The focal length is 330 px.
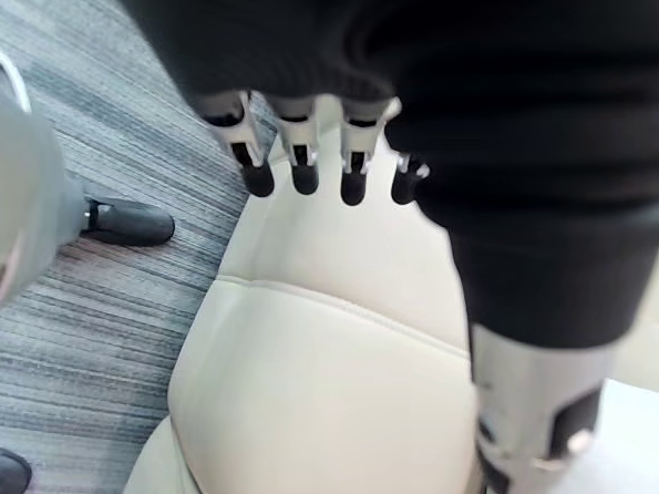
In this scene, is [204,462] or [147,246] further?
[147,246]

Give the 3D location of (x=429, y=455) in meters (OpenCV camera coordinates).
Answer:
(0.094, 0.197, 0.305)

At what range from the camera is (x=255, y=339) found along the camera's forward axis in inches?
11.21

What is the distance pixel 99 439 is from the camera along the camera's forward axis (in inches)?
20.02

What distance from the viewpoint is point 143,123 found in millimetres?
532

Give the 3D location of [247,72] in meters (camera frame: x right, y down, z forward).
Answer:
(-0.017, -0.037, 0.072)

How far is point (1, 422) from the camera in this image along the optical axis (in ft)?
1.506

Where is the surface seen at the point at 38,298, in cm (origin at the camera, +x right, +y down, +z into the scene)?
(-40.2, 7.2, 48.0)

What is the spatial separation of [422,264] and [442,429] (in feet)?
0.533

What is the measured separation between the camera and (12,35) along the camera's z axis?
0.462 metres

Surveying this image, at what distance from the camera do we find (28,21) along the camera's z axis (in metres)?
0.469

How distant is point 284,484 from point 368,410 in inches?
3.28

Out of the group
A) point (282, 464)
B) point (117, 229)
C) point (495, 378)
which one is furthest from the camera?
point (117, 229)

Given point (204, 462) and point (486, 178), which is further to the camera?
point (204, 462)

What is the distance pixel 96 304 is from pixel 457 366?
50.7 centimetres

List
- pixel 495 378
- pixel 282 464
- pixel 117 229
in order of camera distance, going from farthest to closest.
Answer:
pixel 117 229 > pixel 282 464 > pixel 495 378

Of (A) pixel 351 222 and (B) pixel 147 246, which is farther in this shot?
(B) pixel 147 246

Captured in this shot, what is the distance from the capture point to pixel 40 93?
476 mm

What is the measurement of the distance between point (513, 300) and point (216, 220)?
22.50 inches

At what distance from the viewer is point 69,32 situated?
0.490 metres

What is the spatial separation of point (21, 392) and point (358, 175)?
58.2cm

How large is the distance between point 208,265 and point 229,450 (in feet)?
1.192

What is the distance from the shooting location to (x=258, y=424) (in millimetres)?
260
